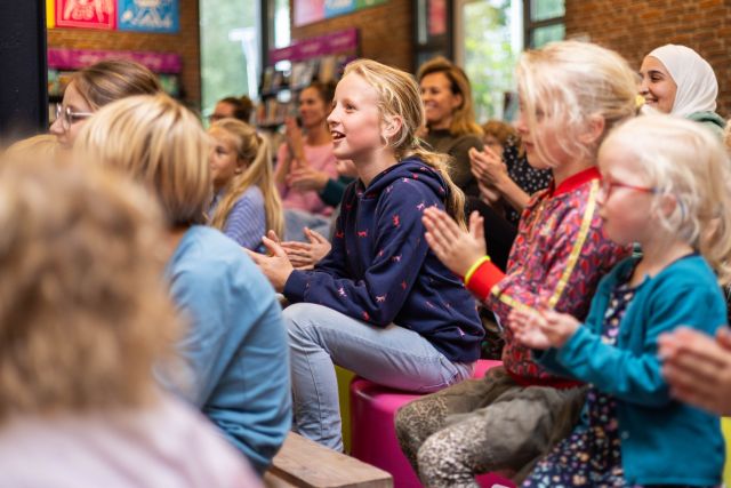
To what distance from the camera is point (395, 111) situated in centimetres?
307

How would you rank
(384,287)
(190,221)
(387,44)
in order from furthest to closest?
(387,44) > (384,287) > (190,221)

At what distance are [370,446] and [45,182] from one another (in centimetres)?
192

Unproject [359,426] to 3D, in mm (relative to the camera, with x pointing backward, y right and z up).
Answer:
(-2928, -18, -526)

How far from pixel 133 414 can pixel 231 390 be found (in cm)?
79

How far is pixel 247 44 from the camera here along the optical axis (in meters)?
14.5

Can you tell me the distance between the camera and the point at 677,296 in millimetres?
1772

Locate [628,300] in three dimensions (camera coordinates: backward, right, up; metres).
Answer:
(-1.91, 0.49, -0.10)

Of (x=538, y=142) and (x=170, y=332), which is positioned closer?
(x=170, y=332)

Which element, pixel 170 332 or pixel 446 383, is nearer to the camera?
pixel 170 332

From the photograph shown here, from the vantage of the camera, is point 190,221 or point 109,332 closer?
point 109,332

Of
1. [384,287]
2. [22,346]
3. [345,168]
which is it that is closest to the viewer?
[22,346]

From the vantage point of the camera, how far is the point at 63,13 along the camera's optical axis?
5.55 meters

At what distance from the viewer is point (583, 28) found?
8.62 meters

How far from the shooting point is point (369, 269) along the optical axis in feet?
9.18

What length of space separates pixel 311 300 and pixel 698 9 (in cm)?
563

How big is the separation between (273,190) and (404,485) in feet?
6.85

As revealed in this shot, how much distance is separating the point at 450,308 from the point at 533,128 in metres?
0.83

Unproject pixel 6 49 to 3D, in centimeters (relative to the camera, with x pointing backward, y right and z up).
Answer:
(-295, -104, 56)

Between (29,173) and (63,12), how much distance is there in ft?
15.7

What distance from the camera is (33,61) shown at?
2.99 metres

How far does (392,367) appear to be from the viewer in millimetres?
2807

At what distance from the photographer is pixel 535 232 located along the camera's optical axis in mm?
2158
